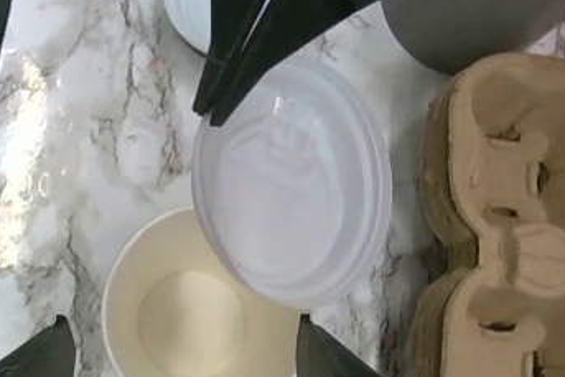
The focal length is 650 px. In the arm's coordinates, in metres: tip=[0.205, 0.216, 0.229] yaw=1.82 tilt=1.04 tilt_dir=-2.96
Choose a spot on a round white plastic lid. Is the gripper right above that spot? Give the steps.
Round white plastic lid: at (294, 173)
Going straight down, the gripper lands at: (155, 359)
Gap right in the picture ≈ 0.047 m
Gap up in the picture ≈ 0.064 m
Picture right, in the arm's axes = (cos(yaw), sin(yaw)) = (cos(1.82), sin(1.82)) = (-0.247, 0.969)
Picture up, in the arm's axes = (-sin(yaw), cos(yaw)) = (-0.969, -0.247)
Move = gap right · picture right + gap up · picture up = 0.047 · (-0.247, 0.969) + 0.064 · (-0.969, -0.247) = (-0.074, 0.030) m
Target = tip + move = (0.205, 0.216) + (-0.074, 0.030) = (0.131, 0.246) m
Distance to move = √((-0.074)² + 0.030²) = 0.080 m
Lined up (within 0.02 m)? 0.080 ≥ 0.02, so no
